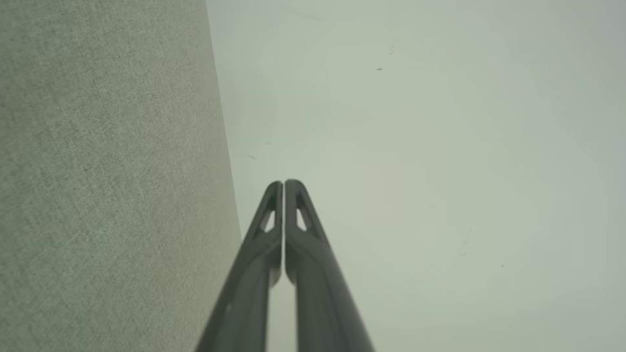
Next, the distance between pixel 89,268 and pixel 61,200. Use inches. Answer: 1.9
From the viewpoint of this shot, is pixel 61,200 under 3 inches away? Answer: no
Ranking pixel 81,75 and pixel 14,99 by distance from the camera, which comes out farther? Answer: pixel 81,75
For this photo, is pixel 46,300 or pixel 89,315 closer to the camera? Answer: pixel 46,300
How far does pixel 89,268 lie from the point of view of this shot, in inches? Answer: 6.9
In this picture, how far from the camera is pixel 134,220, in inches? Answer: 8.7
